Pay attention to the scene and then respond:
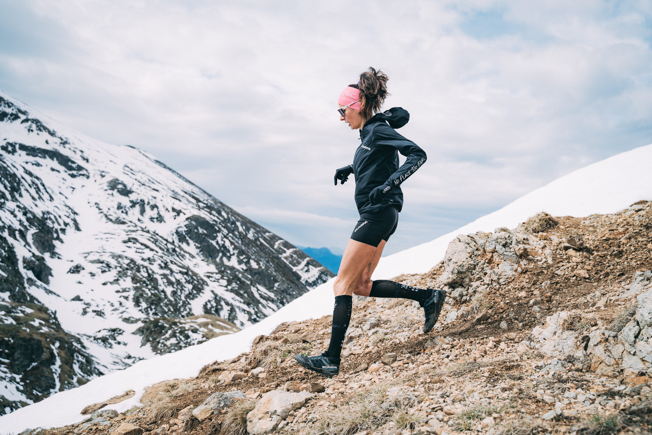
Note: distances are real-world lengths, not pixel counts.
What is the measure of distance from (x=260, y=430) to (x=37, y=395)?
5095 cm

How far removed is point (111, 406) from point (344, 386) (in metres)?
4.24

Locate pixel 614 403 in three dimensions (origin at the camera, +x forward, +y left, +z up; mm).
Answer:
(2514, -1985, -1275)

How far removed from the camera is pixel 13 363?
42.5 metres

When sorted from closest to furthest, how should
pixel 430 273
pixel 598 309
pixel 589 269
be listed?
pixel 598 309 < pixel 589 269 < pixel 430 273

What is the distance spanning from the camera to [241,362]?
6.34 metres

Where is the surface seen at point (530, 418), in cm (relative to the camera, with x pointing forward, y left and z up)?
(254, -142, -139)

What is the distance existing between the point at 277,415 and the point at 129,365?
2512 inches

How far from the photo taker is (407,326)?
221 inches

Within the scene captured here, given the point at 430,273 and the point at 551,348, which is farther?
the point at 430,273

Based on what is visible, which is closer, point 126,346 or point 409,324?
point 409,324

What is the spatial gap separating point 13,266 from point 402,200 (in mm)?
97874

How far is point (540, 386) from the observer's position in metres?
3.00

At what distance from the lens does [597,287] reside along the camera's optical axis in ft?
15.3

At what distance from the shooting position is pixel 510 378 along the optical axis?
3238 millimetres

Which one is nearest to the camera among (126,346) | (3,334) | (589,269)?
(589,269)

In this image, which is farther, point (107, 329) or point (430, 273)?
point (107, 329)

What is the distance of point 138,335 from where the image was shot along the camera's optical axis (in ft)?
218

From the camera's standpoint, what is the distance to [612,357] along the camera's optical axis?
3.10 metres

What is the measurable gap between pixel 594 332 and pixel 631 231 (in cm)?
349

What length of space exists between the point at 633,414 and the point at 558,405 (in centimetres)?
45

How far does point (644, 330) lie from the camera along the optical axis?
3.01 metres

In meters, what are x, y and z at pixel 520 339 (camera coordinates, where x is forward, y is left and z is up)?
(4.14, -2.20, -1.38)
